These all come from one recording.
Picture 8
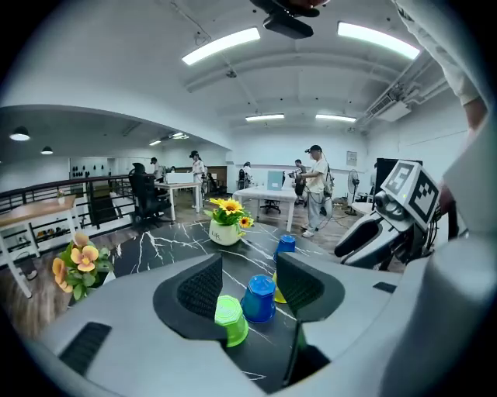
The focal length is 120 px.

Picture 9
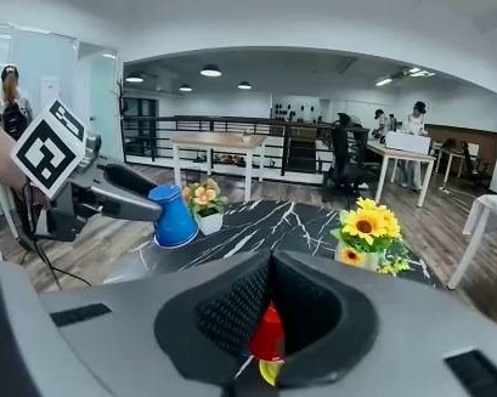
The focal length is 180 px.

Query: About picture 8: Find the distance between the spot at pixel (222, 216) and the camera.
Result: Approximately 1.3 feet.
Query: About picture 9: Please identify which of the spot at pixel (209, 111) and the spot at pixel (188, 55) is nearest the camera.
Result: The spot at pixel (188, 55).
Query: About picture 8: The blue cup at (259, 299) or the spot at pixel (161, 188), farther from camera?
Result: The spot at pixel (161, 188).
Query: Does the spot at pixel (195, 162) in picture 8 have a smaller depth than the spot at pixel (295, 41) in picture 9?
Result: No.
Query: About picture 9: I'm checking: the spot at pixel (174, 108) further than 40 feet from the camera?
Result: No.
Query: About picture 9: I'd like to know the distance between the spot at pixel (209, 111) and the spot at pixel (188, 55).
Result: Approximately 7.4 feet.
